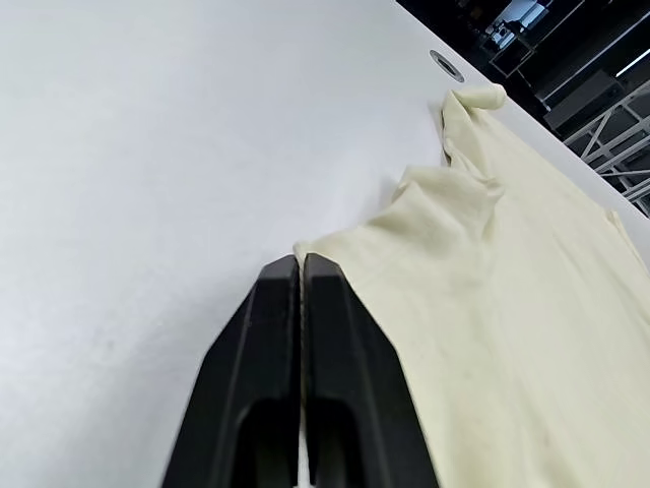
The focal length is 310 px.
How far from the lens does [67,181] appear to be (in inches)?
3.90

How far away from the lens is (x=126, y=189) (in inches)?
4.21

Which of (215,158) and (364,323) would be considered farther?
(215,158)

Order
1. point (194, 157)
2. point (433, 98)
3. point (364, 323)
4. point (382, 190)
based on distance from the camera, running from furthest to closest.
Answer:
point (433, 98) → point (382, 190) → point (194, 157) → point (364, 323)

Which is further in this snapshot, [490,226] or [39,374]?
[490,226]

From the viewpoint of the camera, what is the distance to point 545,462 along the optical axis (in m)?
0.132

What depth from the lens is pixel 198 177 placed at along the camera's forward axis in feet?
0.403

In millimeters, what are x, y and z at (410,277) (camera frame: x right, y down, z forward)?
(40, 9, 141)

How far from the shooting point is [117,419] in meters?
0.078

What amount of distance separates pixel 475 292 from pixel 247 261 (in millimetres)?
117

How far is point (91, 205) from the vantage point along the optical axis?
0.099 meters

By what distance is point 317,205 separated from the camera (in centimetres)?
14.7

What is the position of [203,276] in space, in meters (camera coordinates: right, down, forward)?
(-0.041, 0.006, 0.105)

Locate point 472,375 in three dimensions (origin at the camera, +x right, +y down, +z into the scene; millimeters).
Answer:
(65, 51, 133)

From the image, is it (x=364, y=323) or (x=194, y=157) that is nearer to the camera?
(x=364, y=323)

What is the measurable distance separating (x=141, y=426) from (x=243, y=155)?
0.360ft

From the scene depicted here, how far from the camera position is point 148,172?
114mm

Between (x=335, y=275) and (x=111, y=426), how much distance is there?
68 mm

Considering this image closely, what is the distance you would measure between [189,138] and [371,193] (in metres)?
0.094

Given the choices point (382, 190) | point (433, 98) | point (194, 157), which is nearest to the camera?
point (194, 157)

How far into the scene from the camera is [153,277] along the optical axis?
98mm

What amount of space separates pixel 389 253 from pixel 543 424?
108mm
